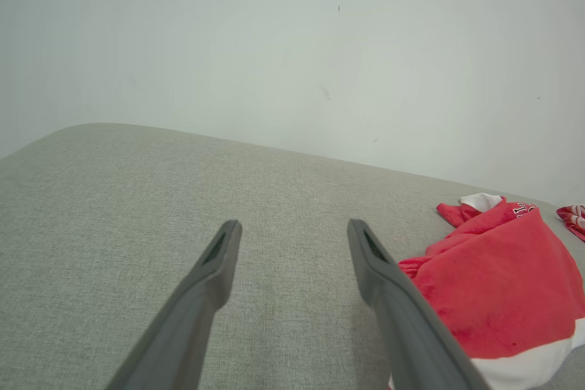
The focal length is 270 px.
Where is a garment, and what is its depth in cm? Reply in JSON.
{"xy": [495, 277], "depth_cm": 19.3}
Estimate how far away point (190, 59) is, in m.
0.552
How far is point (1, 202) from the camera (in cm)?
22.8
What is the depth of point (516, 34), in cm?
55.7
